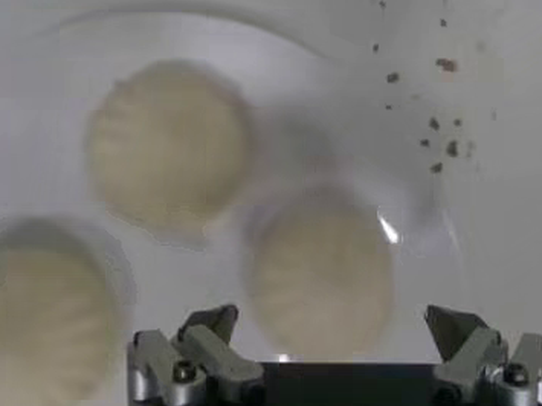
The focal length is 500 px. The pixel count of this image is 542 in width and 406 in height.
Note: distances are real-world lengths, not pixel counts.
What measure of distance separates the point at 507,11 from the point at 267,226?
221mm

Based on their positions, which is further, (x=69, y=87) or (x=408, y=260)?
(x=408, y=260)

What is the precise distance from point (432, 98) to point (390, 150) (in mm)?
58

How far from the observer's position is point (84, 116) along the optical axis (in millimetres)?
264

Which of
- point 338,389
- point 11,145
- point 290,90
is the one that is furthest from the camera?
point 290,90

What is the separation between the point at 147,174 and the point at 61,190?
4.3 centimetres

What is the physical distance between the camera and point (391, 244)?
0.949 ft

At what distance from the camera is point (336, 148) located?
28.5cm

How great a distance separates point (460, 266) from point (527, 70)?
14.7 cm

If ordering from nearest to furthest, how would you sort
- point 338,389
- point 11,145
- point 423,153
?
point 338,389 < point 11,145 < point 423,153

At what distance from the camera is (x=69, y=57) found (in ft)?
0.843

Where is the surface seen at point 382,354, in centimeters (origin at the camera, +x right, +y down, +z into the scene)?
(6.6, 8.9, 29.0)

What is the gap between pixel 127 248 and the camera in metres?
0.270

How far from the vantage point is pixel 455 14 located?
1.046ft

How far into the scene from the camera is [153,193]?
0.273 m

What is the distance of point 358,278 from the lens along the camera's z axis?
0.290 m

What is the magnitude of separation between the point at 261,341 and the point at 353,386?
13.1 cm

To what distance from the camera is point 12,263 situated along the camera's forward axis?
0.257m

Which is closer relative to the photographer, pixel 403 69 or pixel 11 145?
pixel 11 145

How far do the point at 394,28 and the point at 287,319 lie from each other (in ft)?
0.629

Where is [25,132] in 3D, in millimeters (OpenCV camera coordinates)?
(-121, -35, 256)

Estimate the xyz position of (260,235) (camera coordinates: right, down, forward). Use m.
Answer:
(-0.005, 0.018, 0.283)
